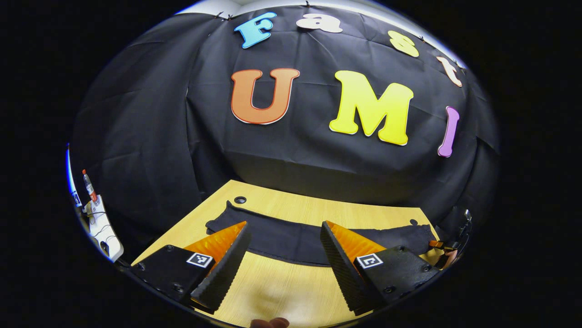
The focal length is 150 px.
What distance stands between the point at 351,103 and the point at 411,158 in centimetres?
36.1

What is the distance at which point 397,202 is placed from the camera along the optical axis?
565 mm

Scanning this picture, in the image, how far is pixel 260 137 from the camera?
1.945 ft

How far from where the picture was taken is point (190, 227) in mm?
370

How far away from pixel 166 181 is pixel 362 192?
0.990 meters

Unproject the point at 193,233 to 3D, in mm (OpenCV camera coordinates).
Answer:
(-313, 244, 346)

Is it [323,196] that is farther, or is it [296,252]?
[323,196]

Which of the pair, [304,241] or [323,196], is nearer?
[304,241]

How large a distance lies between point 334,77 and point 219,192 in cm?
73.6

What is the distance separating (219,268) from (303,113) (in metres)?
0.558

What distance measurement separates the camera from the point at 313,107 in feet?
1.642

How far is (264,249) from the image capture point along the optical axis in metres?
0.349

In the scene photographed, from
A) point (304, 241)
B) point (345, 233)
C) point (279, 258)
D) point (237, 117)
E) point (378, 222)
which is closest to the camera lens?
point (345, 233)

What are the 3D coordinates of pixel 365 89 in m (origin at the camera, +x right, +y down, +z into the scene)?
(0.280, -0.327, 0.417)

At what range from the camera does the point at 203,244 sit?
0.280 feet

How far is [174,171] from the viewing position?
0.606 meters

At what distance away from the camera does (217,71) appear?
0.513 metres

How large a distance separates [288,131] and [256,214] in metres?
0.378

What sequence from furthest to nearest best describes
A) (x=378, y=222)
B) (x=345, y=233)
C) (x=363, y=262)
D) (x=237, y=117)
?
(x=237, y=117), (x=378, y=222), (x=345, y=233), (x=363, y=262)

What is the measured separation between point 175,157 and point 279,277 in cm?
76.6

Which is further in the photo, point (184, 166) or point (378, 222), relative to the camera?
point (184, 166)

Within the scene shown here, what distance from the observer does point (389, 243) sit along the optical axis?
36.2cm

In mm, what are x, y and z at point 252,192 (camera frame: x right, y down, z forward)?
(-177, 132, 649)
